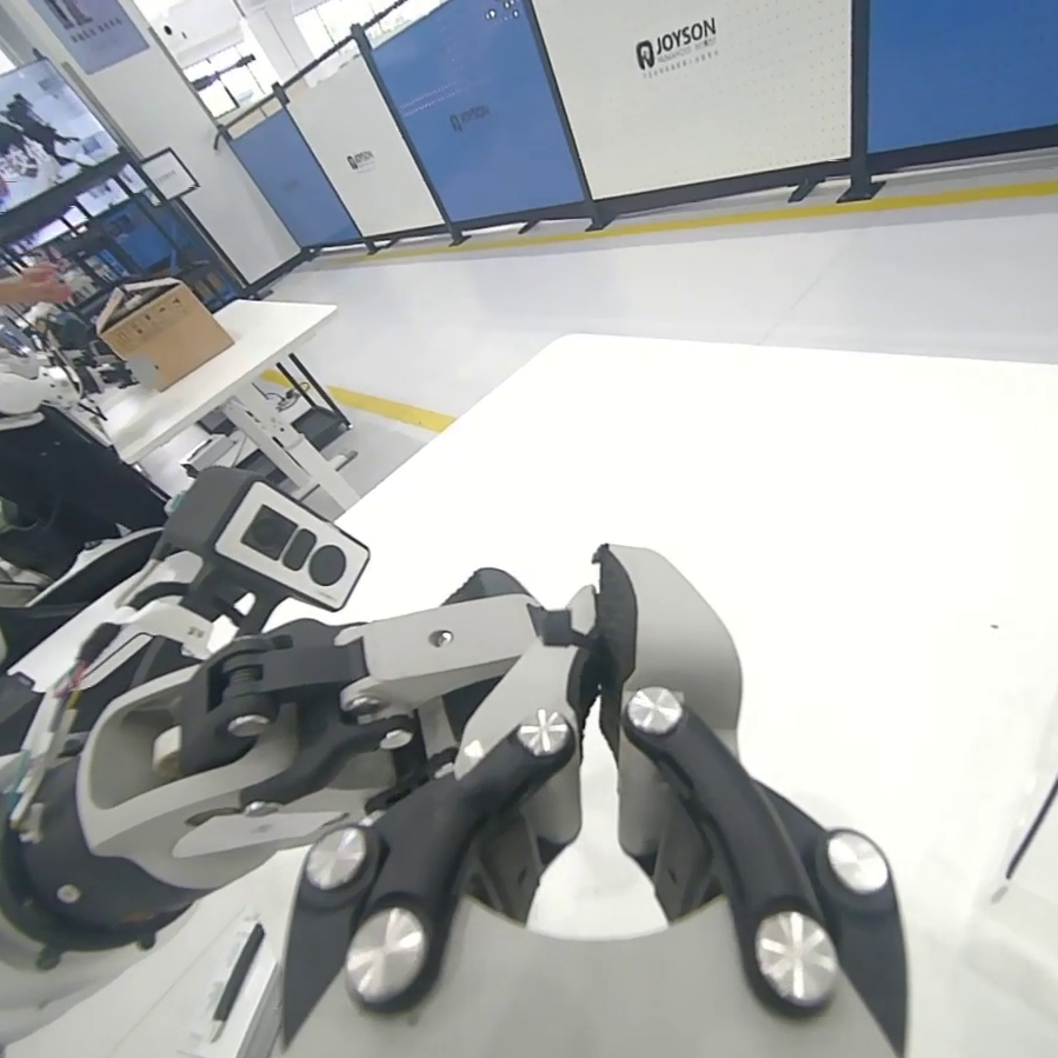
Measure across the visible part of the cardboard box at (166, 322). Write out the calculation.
True size ~ 23.9 cm
Opposite edges: (123, 359), (196, 297)
Size in the image = sqrt((196 - 123)**2 + (359 - 297)**2) = 96 px
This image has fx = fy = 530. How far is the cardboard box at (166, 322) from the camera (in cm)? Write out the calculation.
Distance = focal length * true size / size in the image = 530 * 23.9 / 96 = 131.9 cm
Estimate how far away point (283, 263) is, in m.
4.746
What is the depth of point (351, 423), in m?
2.349
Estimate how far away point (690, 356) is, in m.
0.533
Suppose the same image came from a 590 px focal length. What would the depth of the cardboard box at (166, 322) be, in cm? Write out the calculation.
Distance = focal length * true size / size in the image = 590 * 23.9 / 96 = 146.9 cm
